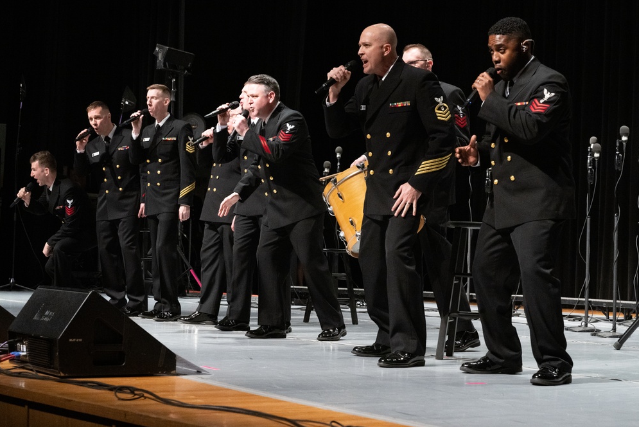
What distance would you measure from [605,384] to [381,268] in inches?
60.1

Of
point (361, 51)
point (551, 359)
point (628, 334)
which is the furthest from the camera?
point (628, 334)

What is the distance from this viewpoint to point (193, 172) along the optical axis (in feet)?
38.8

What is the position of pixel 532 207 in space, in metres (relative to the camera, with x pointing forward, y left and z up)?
(6.54, -0.82, 0.02)

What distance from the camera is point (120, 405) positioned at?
15.0 feet

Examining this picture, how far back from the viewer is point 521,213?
657 centimetres

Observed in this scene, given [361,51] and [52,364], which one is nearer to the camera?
[52,364]

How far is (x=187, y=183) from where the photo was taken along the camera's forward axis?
1177 cm

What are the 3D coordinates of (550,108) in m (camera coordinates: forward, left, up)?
(6.45, -0.88, 0.40)

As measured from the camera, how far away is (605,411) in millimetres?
5293

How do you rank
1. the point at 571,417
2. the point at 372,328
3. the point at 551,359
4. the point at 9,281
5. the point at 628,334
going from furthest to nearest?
the point at 9,281 > the point at 372,328 > the point at 628,334 > the point at 551,359 > the point at 571,417

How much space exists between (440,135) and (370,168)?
558 millimetres

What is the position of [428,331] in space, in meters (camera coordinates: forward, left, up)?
(11.19, -0.72, -0.78)

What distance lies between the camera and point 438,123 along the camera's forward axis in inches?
291

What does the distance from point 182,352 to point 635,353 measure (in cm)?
256

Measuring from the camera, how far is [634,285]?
15.4m

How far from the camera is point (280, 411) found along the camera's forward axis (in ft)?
15.3

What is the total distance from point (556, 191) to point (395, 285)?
1095 millimetres

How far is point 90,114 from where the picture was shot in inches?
503

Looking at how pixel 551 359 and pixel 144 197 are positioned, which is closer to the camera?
pixel 551 359

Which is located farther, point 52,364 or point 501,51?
point 501,51

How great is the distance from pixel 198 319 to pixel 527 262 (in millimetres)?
5271

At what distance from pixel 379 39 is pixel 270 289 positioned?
256 cm
